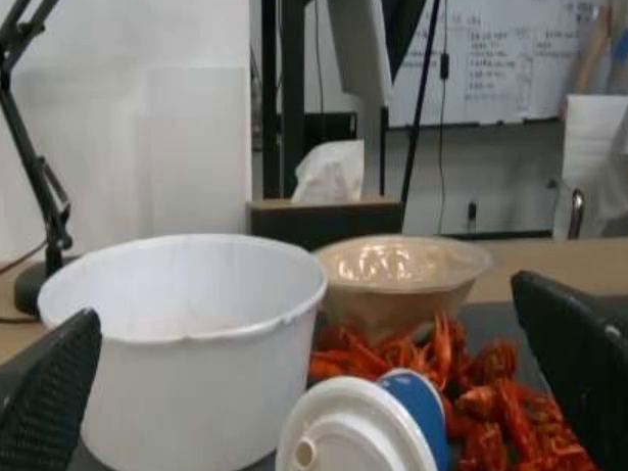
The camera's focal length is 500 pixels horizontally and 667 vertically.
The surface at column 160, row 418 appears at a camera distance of 30.8 centimeters.
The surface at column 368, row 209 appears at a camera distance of 74.8 centimeters.
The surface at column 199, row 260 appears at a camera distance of 49.9 centimeters.
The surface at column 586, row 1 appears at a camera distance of 271.8 centimeters.
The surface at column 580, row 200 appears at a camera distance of 206.3 centimeters.
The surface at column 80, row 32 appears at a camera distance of 74.3 centimeters.
